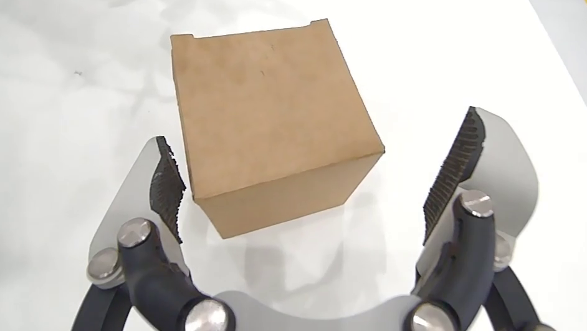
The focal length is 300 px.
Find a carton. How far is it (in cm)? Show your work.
Location: (270, 115)
Edge pixels: (183, 139), (366, 110)
Apparent size = √((366 - 183)² + (139 - 110)²) = 185 px
Actual size ≈ 7.9 cm
Distance from the camera = focal length × actual size / apparent size = 300 × 7.9 / 185 = 12.8 cm
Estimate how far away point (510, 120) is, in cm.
26.8
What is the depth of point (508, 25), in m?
0.343
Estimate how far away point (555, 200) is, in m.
0.231
